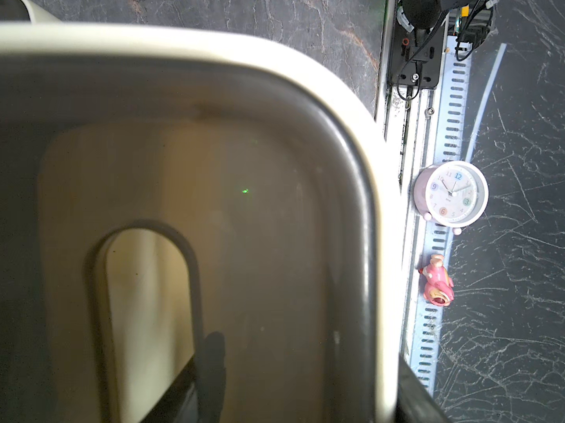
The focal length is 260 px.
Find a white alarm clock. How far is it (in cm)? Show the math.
Location: (451, 190)
Endpoints: (437, 222), (465, 162)
Apparent span = √((465 − 437)² + (222 − 162)²) = 66 px
Physical span ≈ 8.5 cm
Distance from the camera = focal length × physical span / apparent span = 260 × 8.5 / 66 = 33.5 cm
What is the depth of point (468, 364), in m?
0.395
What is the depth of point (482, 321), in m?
0.393
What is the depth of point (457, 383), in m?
0.397
